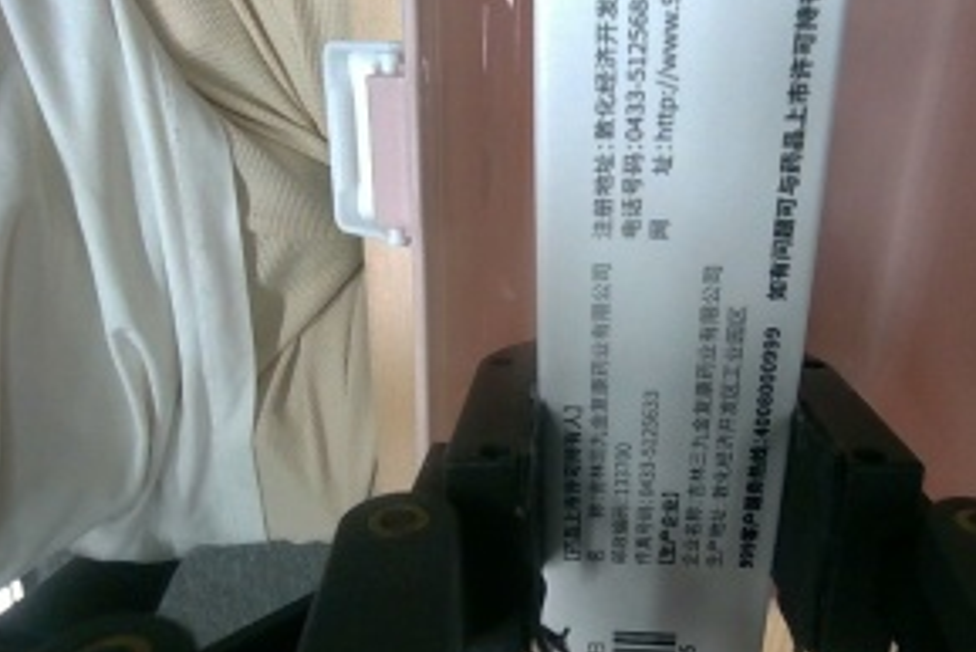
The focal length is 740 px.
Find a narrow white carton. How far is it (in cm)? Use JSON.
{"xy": [683, 55], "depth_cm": 7.4}
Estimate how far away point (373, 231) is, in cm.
17.3
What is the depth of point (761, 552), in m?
0.094
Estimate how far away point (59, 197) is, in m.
0.281
